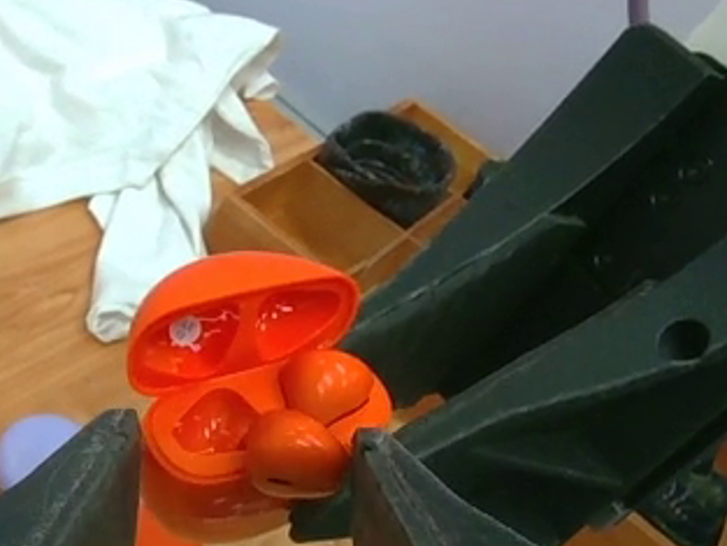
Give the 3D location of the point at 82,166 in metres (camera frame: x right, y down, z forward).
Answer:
(-0.175, -0.067, 0.553)

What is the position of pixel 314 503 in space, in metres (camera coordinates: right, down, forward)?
(-0.009, 0.042, 0.163)

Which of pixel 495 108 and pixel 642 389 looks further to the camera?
pixel 495 108

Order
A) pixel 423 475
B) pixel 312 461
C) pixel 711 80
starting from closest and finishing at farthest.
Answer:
pixel 423 475, pixel 312 461, pixel 711 80

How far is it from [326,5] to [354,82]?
0.069 m

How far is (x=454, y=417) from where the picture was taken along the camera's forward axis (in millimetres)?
170

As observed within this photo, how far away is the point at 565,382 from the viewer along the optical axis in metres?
0.175

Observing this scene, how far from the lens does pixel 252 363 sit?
0.526 feet

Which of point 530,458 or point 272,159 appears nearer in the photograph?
point 530,458

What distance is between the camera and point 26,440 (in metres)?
0.388

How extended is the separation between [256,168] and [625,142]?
473mm

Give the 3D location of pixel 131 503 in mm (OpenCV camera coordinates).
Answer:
(-36, 36, 136)

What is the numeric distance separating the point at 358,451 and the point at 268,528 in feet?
0.123

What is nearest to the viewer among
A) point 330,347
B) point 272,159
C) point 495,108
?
point 330,347

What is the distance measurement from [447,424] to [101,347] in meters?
0.342

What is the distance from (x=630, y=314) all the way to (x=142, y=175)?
0.434m

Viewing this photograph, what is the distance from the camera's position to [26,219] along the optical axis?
20.30 inches

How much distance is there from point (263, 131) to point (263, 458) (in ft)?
1.904

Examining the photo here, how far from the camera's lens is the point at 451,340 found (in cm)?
20.9

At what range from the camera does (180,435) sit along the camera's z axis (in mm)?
151

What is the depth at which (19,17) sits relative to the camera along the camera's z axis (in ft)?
1.826

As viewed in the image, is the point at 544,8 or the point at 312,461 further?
the point at 544,8

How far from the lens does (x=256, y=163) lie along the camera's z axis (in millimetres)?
646
